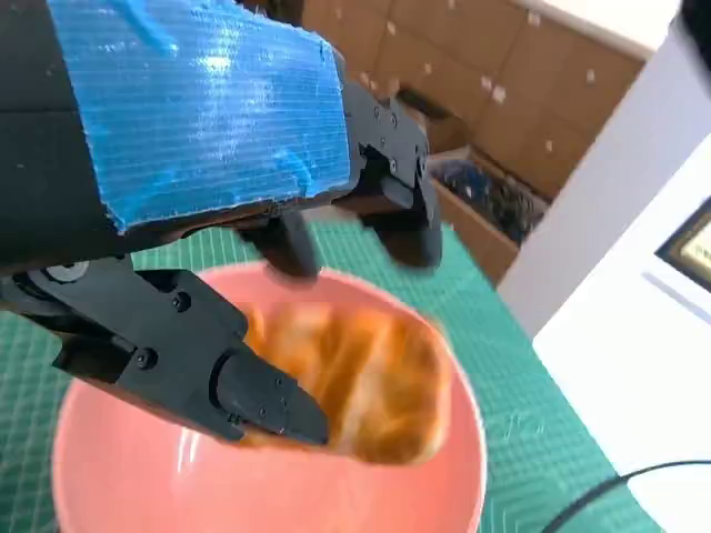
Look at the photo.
- Please tell me the depth of the spot at pixel (567, 46) as seen from the camera.
A: 144.5 centimetres
B: 99.4 centimetres
- A
- Is it the spot at pixel (568, 376) or the spot at pixel (499, 489) that's farther from the camera?
A: the spot at pixel (499, 489)
B: the spot at pixel (568, 376)
- B
- How much is the distance from the spot at pixel (491, 328) to the spot at pixel (499, 489)?
A: 7.4 centimetres
B: 16.0 centimetres
- B
